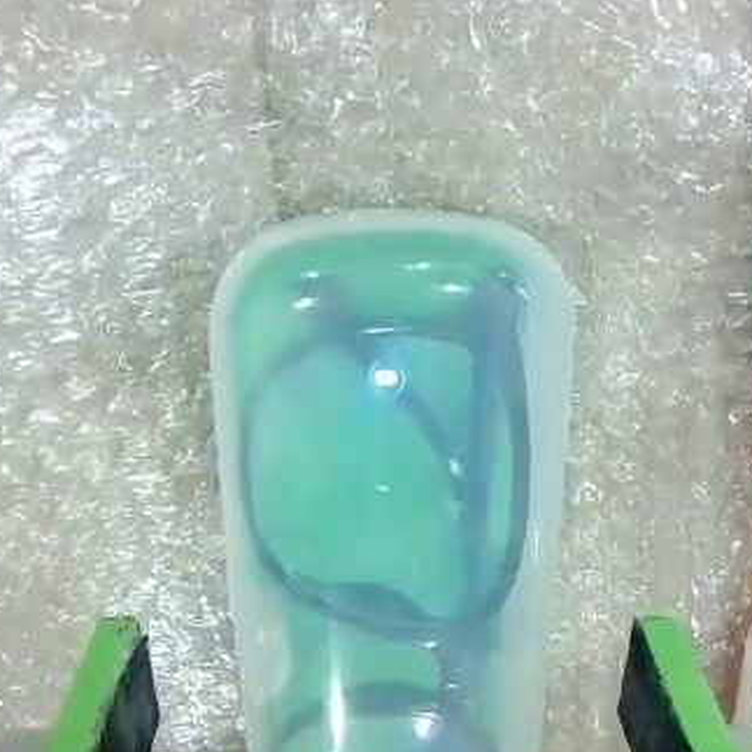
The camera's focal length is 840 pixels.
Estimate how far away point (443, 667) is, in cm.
15.3
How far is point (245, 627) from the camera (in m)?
0.152
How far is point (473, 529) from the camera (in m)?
0.146
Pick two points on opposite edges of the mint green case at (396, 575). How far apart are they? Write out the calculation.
Physical span ≈ 6.6 cm
Edges: (226, 575), (552, 575)
Apparent span = 552 − 226 = 326 px
